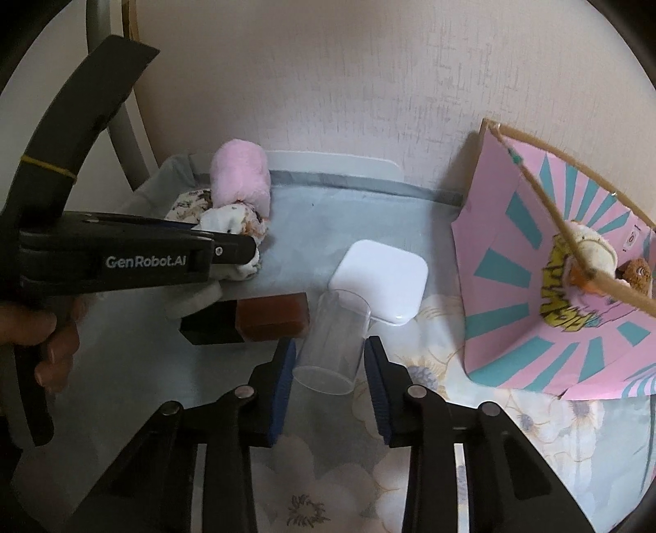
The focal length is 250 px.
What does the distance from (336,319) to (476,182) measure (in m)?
0.150

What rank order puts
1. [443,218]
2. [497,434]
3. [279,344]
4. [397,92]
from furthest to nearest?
[443,218]
[397,92]
[279,344]
[497,434]

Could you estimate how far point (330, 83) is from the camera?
162 millimetres

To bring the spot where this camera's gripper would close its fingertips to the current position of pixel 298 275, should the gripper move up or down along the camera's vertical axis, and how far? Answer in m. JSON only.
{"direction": "up", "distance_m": 0.038}

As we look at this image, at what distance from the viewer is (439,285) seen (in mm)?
174

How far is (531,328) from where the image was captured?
0.076 meters

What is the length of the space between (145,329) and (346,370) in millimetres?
156

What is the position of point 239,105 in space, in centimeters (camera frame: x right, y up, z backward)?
(-8.5, 16.8, -19.2)

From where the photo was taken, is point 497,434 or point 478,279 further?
point 478,279

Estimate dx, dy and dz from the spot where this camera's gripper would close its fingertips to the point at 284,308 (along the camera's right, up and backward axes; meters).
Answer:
(-0.024, 0.020, -0.005)

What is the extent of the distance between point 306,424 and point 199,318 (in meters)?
0.089

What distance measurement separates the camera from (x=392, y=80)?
5.78 inches

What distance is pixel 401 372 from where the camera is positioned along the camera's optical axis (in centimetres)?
8.9

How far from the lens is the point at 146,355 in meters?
0.142

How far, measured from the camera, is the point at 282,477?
11.0 cm

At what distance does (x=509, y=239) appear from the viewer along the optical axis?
10.5 centimetres

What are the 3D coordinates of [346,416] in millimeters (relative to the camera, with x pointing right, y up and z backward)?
(11, -81, -130)

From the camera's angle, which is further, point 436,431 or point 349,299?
point 349,299

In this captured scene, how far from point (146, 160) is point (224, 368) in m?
0.271

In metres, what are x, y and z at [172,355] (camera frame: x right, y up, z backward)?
(-0.105, -0.053, -0.142)

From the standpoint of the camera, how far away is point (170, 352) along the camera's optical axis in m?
0.143

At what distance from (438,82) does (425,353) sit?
20.2 centimetres

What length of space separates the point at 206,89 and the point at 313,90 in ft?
0.377

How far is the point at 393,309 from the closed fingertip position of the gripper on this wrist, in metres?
0.049

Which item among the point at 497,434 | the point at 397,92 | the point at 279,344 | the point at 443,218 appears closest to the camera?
the point at 497,434

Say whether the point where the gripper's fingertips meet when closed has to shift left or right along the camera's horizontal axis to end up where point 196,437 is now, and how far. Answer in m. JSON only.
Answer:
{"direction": "left", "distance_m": 0.042}
